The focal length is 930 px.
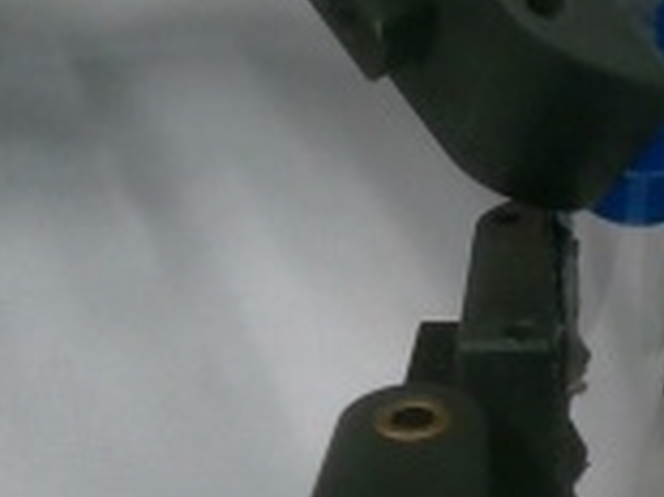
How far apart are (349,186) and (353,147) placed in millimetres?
14

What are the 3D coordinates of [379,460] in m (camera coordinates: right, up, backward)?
(0.004, -0.015, -0.067)

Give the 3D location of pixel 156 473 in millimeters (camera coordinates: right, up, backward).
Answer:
(-39, -51, -227)

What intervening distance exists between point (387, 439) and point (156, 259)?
20.2cm

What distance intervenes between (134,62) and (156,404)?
0.126 metres

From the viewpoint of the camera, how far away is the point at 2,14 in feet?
1.124

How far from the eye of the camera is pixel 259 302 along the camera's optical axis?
0.250 m

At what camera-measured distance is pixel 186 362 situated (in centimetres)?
24.4

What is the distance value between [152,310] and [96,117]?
0.078 m

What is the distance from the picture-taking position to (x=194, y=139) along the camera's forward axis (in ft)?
0.950

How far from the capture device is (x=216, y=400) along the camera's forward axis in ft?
0.772

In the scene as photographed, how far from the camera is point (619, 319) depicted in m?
0.089

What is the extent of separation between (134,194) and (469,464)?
0.746 feet

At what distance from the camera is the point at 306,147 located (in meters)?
0.279

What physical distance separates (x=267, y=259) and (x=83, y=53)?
11.2 cm

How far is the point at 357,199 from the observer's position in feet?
0.865

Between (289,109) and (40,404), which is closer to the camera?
(40,404)

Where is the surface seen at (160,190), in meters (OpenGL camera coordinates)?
(-0.047, 0.017, -0.280)

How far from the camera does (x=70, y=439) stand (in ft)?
0.781
